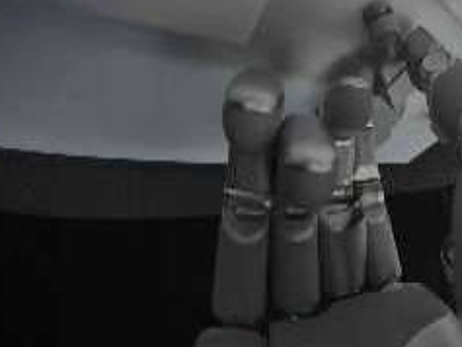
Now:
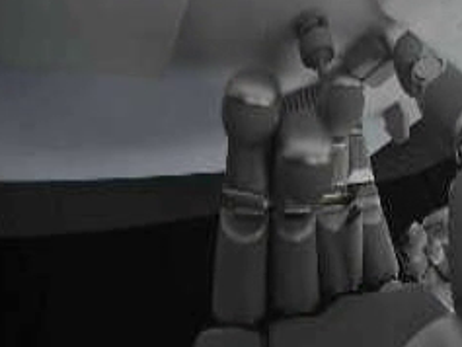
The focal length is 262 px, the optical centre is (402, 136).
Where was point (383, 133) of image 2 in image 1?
[429, 133]
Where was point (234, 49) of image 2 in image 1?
[300, 35]
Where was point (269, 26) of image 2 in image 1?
[336, 14]
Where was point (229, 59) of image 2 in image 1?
[293, 45]
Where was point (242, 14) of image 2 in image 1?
out of view
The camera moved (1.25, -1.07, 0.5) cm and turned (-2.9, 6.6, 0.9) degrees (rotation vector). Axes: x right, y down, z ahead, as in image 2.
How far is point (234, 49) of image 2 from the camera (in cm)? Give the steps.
Same point in image 1: (300, 35)
Lens distortion: too large to triangulate
Estimated depth ~ 9.1 cm
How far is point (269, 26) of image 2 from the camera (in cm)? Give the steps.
Same point in image 1: (336, 14)
Lens distortion: too large to triangulate
Estimated depth ~ 9.2 cm
